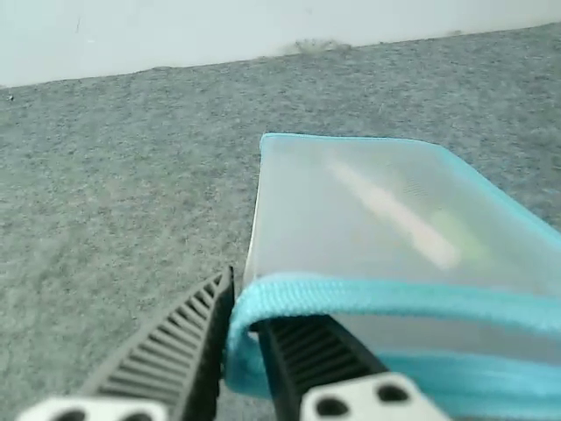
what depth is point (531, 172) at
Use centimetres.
Approx. 25.6 cm
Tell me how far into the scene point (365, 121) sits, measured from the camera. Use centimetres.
Approx. 30.7 cm
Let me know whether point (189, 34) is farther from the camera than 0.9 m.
No
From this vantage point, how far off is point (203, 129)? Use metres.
Approx. 0.311 m
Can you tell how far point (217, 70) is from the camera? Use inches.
Approx. 14.6 in
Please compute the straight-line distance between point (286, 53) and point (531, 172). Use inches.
Approx. 9.6 in
